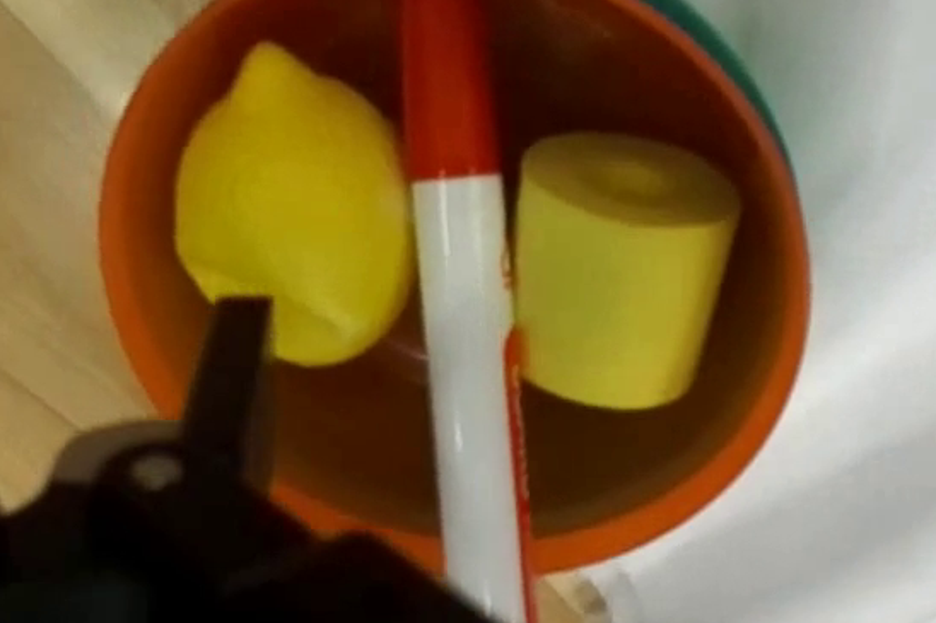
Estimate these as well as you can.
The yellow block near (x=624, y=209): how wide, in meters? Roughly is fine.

Approximately 0.03 meters.

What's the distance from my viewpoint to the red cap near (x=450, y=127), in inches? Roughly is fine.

Approximately 8 inches.

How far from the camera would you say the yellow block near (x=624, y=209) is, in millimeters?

Approximately 207 millimeters.

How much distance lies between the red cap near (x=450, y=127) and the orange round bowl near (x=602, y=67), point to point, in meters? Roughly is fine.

Approximately 0.04 meters.

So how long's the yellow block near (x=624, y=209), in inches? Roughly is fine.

Approximately 2 inches.

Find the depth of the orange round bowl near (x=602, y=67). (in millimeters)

Approximately 231 millimeters.

